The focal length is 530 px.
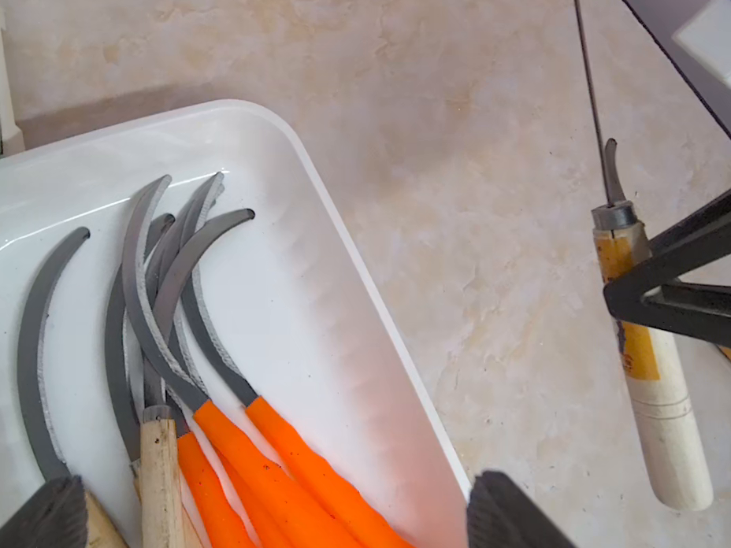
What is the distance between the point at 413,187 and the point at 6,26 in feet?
1.217

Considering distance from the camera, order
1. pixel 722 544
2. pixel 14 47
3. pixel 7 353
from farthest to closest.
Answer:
pixel 722 544, pixel 14 47, pixel 7 353

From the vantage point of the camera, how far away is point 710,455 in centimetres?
53.2

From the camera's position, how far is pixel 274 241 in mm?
408

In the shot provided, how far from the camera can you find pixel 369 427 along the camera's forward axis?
15.74 inches

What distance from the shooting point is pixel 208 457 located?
1.134ft

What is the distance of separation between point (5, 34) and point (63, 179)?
0.537 ft

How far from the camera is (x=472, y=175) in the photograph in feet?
1.714

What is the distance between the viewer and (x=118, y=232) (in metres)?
0.361

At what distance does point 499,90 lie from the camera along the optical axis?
573 mm

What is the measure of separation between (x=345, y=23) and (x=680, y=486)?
1.417 feet

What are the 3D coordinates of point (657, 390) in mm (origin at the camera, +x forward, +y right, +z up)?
(276, 128, -47)

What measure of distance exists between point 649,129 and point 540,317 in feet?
0.940

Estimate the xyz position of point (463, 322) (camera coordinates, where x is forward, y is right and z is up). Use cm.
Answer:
(46.9, 7.6, -3.5)

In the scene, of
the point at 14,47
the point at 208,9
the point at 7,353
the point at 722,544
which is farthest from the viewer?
the point at 722,544

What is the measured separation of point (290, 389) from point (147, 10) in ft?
1.086

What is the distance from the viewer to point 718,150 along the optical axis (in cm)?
68.0

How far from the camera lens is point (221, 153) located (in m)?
0.387

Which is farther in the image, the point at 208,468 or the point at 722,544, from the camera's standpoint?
the point at 722,544

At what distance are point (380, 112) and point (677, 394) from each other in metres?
0.320

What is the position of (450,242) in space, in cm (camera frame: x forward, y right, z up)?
(48.9, 7.1, 2.9)

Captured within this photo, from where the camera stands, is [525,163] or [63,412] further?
[525,163]

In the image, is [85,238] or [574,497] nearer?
[85,238]
